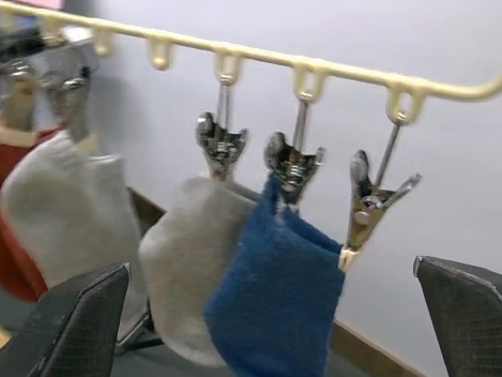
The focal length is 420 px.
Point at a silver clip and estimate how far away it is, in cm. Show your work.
Location: (293, 168)
Edges: (270, 138), (318, 165)
Apparent size = sqrt((318 - 270)^2 + (165 - 138)^2) = 55 px
Real size: about 3.5 cm
Depth = focal length * real size / apparent size = 420 * 3.5 / 55 = 26.7 cm
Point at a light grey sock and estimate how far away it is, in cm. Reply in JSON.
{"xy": [186, 251], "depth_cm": 31.3}
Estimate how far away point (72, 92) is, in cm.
26.2
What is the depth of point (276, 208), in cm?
27.1
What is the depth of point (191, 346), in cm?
35.4
